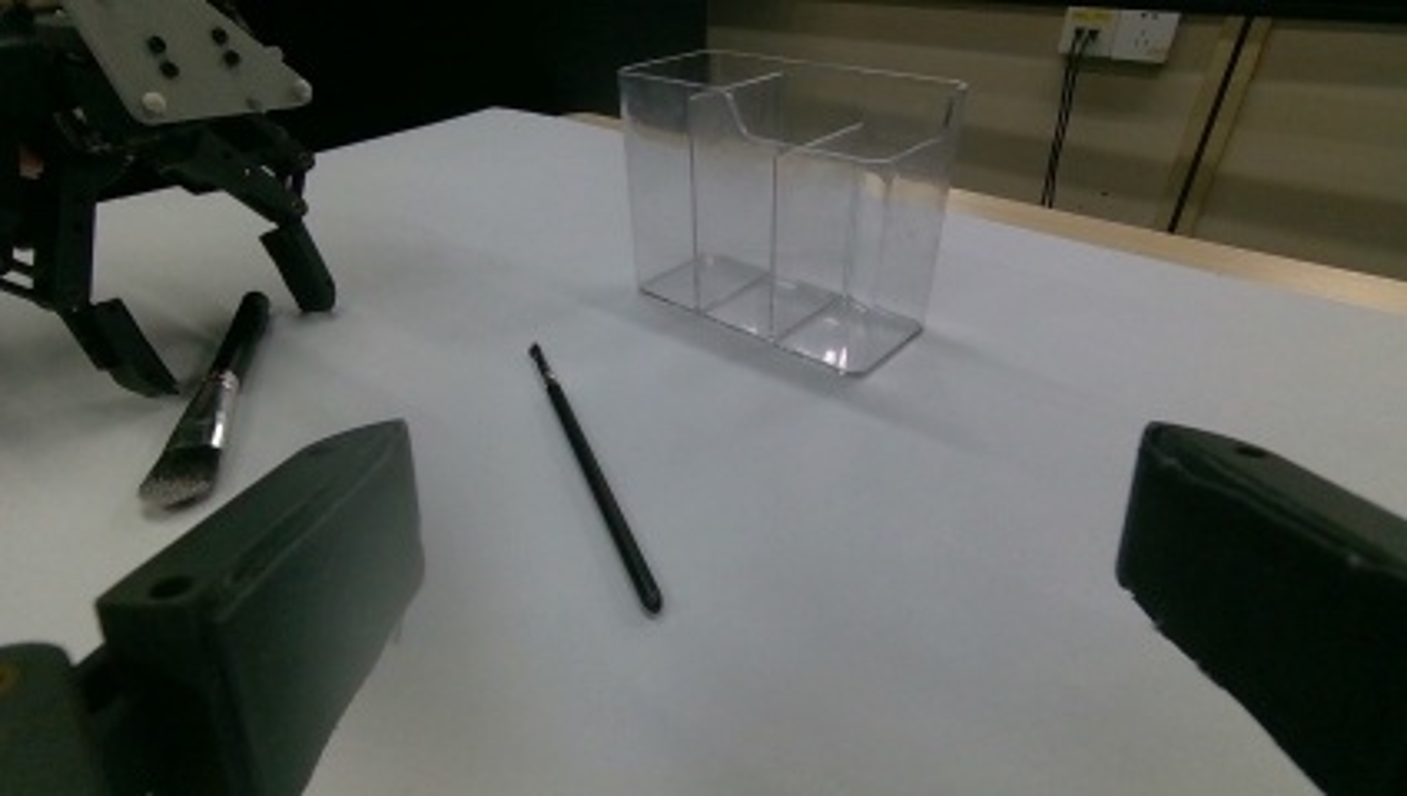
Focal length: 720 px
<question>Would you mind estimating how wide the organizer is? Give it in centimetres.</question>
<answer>13.2</answer>
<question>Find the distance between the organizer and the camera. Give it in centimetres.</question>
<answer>25.2</answer>
